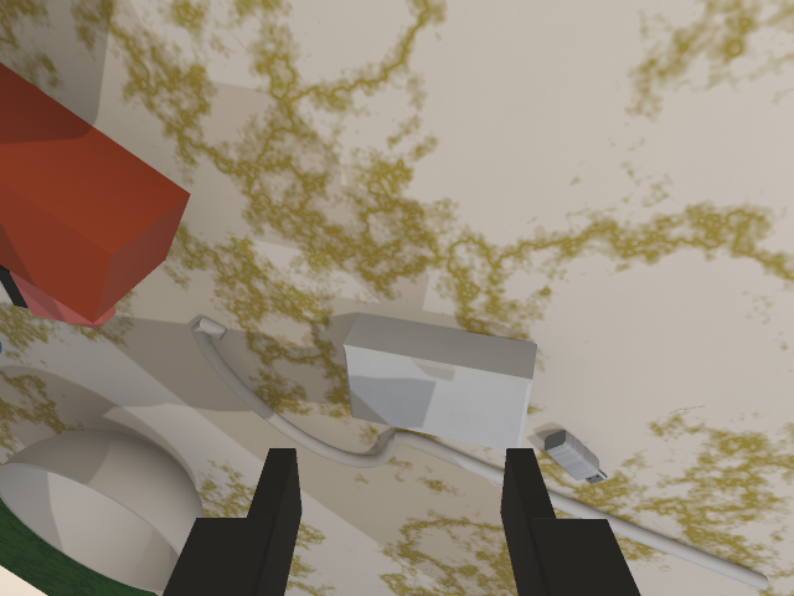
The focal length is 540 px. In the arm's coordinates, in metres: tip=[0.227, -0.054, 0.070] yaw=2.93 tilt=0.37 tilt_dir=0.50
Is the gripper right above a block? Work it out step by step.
Block: pixel (439, 380)
Spot straight below the gripper: (435, 374)
Gap right in the image ~ 0.002 m
Gap up in the image ~ -0.003 m
Image right, in the arm's axes = (cos(yaw), sin(yaw)) = (cos(2.93), sin(2.93)) = (-0.978, 0.210)
Image up, in the arm's axes = (-sin(yaw), cos(yaw)) = (-0.210, -0.978)
Move = gap right * image right + gap up * image up = 0.002 * (-0.978, 0.210) + (-0.003) * (-0.210, -0.978) = (-0.001, 0.003) m
Target = tip + move = (0.227, -0.054) + (-0.001, 0.003) = (0.226, -0.051) m
Distance to move = sqrt((-0.001)**2 + 0.003**2) = 0.003 m
Lined up (within 0.02 m)? 0.003 < 0.02, so yes
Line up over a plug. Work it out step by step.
Plug: pixel (573, 457)
Spot straight below the gripper: (435, 374)
Gap right in the image ~ 0.053 m
Gap up in the image ~ -0.043 m
Image right, in the arm's axes = (cos(yaw), sin(yaw)) = (cos(2.93), sin(2.93)) = (-0.978, 0.210)
Image up, in the arm's axes = (-sin(yaw), cos(yaw)) = (-0.210, -0.978)
Move = gap right * image right + gap up * image up = 0.053 * (-0.978, 0.210) + (-0.043) * (-0.210, -0.978) = (-0.043, 0.053) m
Target = tip + move = (0.227, -0.054) + (-0.043, 0.053) = (0.184, -0.001) m
Distance to move = sqrt((-0.043)**2 + 0.053**2) = 0.068 m
Lined up before the move (within 0.02 m)? 0.068 >= 0.02, so no
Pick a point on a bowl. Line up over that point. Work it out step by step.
Bowl: pixel (97, 517)
Spot straight below the gripper: (435, 374)
Gap right in the image ~ -0.216 m
Gap up in the image ~ -0.191 m
Image right, in the arm's axes = (cos(yaw), sin(yaw)) = (cos(2.93), sin(2.93)) = (-0.978, 0.210)
Image up, in the arm's axes = (-sin(yaw), cos(yaw)) = (-0.210, -0.978)
Move = gap right * image right + gap up * image up = -0.216 * (-0.978, 0.210) + (-0.191) * (-0.210, -0.978) = (0.251, 0.141) m
Target = tip + move = (0.227, -0.054) + (0.251, 0.141) = (0.478, 0.087) m
Distance to move = sqrt(0.251**2 + 0.141**2) = 0.288 m
Lined up before the move (within 0.02 m)? 0.288 >= 0.02, so no
